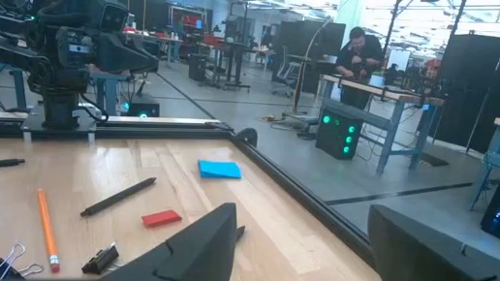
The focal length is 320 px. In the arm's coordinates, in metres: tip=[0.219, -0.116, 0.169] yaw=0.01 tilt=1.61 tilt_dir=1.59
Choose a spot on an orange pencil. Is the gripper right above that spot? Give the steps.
Orange pencil: at (46, 228)
Spot straight below the gripper: below the picture
Gap right in the picture ~ -0.252 m
Gap up in the picture ~ 0.227 m
Picture right, in the arm's axes = (cos(yaw), sin(yaw)) = (cos(0.01), sin(0.01)) = (1.000, 0.010)
Picture up, in the arm's axes = (-sin(yaw), cos(yaw)) = (-0.010, 1.000)
Move = gap right * picture right + gap up * picture up = -0.252 * (1.000, 0.010) + 0.227 * (-0.010, 1.000) = (-0.254, 0.224) m
New position = tip + move = (0.219, -0.116) + (-0.254, 0.224) = (-0.035, 0.108) m
Distance to move = sqrt((-0.254)**2 + 0.224**2) = 0.339 m
Lined up (within 0.02 m)? 0.339 >= 0.02, so no
